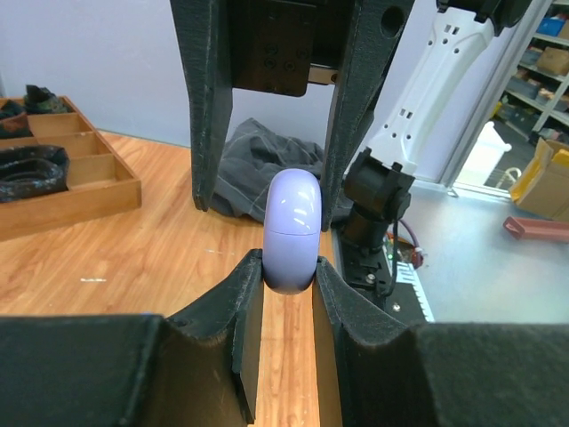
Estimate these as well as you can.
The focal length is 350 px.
**Before I go further, how long is the lilac earbud? Answer in a sentence.**
The longest side of the lilac earbud is approximately 4.6 centimeters.

**Teleop here, how wide is the lilac earbud so I can set the jaws? Answer in a sentence.**
Edge to edge, the lilac earbud spans 1.9 centimeters.

**I'd like the distance from the camera to the lilac earbud. Answer in a sentence.**
Relative to the camera, the lilac earbud sits at a depth of 12.0 centimeters.

**Please compute the straight-line distance between the lilac earbud @ <293, 213> and the wooden tray @ <69, 206>. Answer in a sentence.**
As the crow flies, the lilac earbud @ <293, 213> to the wooden tray @ <69, 206> is 43.6 centimeters.

**camera to the wooden tray @ <69, 206> distance pls
Answer in a sentence.**
Relative to the camera, the wooden tray @ <69, 206> sits at a depth of 44.7 centimeters.

